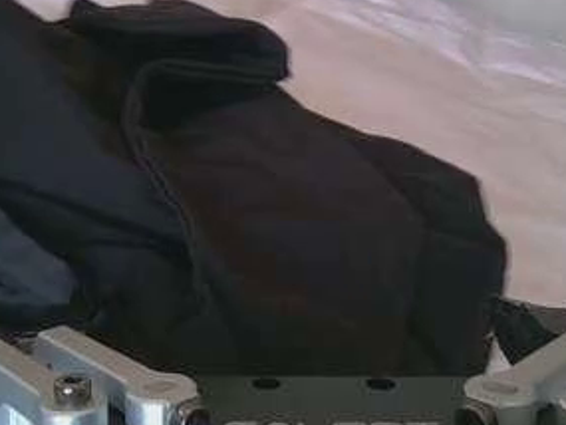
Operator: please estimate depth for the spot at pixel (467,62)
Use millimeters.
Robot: The spot at pixel (467,62) sits about 1074 millimeters away.
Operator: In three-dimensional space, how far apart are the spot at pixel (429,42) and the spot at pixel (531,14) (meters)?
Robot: It comes to 2.520 meters.
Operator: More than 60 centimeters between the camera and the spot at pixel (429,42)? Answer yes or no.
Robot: yes
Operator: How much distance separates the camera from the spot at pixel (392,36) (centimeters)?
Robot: Close to 106.4 centimeters.
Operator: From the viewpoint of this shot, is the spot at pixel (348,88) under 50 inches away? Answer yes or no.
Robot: yes
